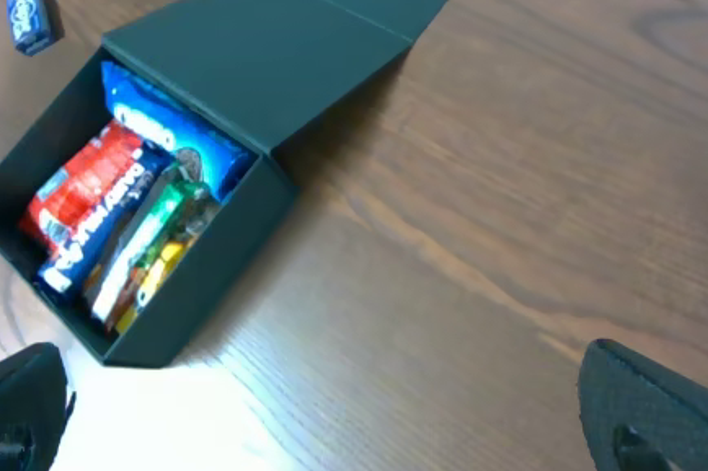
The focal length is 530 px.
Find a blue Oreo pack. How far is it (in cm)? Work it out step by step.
Position in the image: (216, 160)
Edges: (155, 144), (182, 107)
Size in pixels = sqrt((182 - 155)^2 + (144 - 107)^2) = 46 px
True size: about 3.6 cm
Distance from the camera = focal length * true size / size in pixels = 530 * 3.6 / 46 = 41.5 cm
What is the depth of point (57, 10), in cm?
59.4
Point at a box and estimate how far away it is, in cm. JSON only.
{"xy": [266, 44], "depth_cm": 45.1}
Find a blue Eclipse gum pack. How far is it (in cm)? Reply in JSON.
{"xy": [28, 12], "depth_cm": 57.0}
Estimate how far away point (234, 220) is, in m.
0.383
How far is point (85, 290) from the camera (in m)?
0.395
